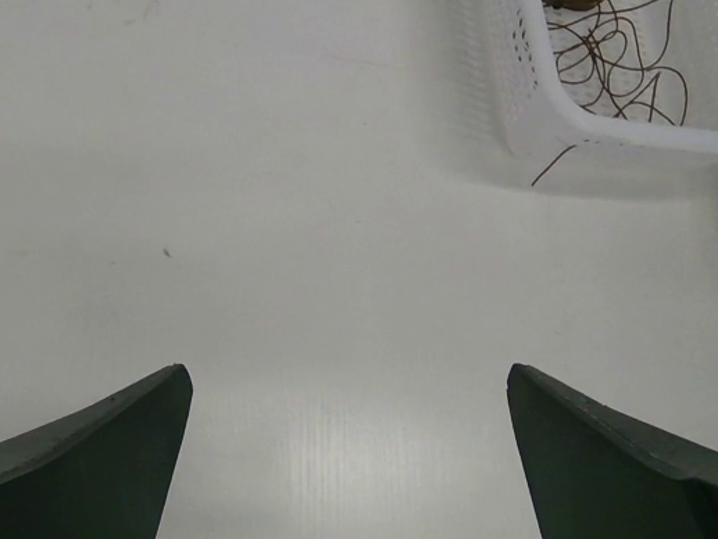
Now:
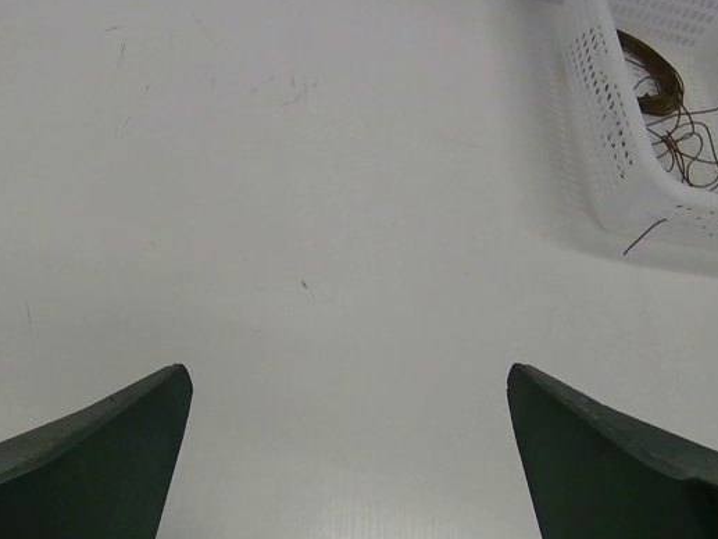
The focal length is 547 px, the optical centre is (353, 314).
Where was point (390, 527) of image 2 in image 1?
[277, 513]
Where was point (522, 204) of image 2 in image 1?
[422, 132]
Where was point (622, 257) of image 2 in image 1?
[531, 188]
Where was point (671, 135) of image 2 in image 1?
[593, 34]
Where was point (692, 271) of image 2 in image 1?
[606, 196]
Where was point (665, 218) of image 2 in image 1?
[576, 145]
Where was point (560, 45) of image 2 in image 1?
out of view
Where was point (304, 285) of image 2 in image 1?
[167, 253]
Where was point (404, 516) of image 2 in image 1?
[292, 500]
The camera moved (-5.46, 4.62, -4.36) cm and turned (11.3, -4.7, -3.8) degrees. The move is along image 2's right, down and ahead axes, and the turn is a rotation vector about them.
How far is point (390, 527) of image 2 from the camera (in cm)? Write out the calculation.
Match in image 1: (277, 513)
Lens distortion: small
Without the rotation = (277, 513) rotated by (-11.3, 4.7, 3.8) degrees = (299, 639)
Shift in y = 639 - 527 = 112 px
Pixels from centre = 639 - 314 = 325 px
Depth = (focal length * move down - pixels from centre * move ahead) / shift = (547 * 4.62 - 325 * (-4.36)) / 112 = (2527.14 - (-1417)) / 112 = 3944.14 / 112 = 35.2 cm
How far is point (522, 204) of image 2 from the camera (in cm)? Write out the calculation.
Match in image 1: (422, 132)
Lens distortion: small
Without the rotation = (422, 132) rotated by (-11.3, 4.7, 3.8) degrees = (472, 250)
Shift in x = 472 - 522 = -50 px
Pixels from centre = 472 - 353 = 119 px
Depth = (focal length * move right - pixels from centre * move ahead) / shift = (547 * (-5.46) - 119 * (-4.36)) / (-50) = (-2986.62 - (-518.84)) / (-50) = -2467.78 / (-50) = 49.4 cm
